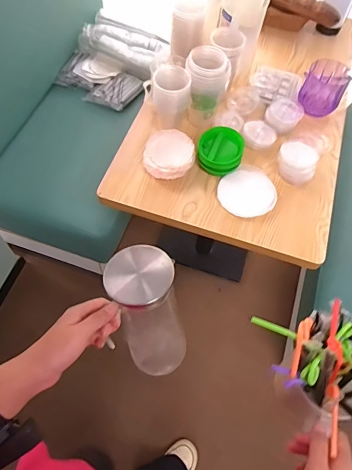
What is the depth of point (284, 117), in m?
1.104
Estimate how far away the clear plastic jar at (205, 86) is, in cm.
102.2
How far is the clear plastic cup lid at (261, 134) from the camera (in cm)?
108.1
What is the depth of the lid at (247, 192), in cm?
99.1
